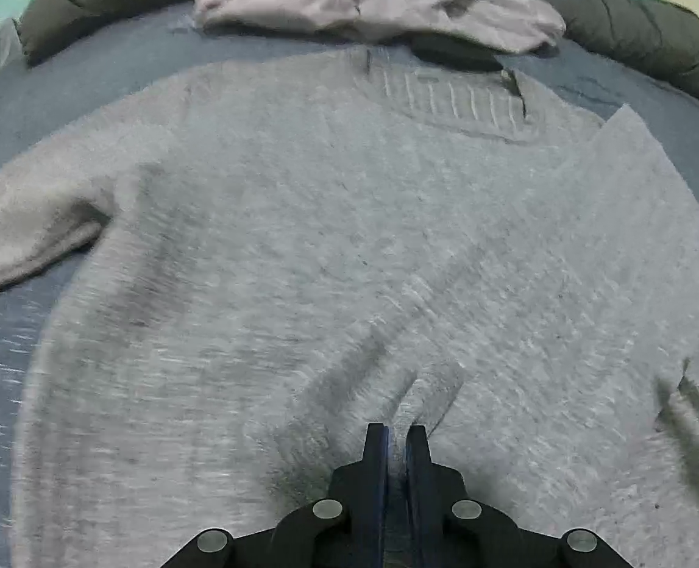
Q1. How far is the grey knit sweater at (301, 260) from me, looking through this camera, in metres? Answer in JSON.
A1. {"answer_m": 0.172}

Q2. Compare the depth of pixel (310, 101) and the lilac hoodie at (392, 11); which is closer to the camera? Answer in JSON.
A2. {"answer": "pixel (310, 101)"}

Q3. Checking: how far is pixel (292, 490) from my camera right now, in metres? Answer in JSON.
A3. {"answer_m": 0.112}

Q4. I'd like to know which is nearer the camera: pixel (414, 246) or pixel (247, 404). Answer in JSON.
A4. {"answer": "pixel (247, 404)"}

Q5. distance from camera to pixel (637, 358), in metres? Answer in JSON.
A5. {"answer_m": 0.154}

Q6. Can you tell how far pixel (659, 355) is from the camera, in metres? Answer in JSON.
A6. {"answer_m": 0.156}

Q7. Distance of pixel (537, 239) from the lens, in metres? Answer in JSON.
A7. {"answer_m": 0.192}

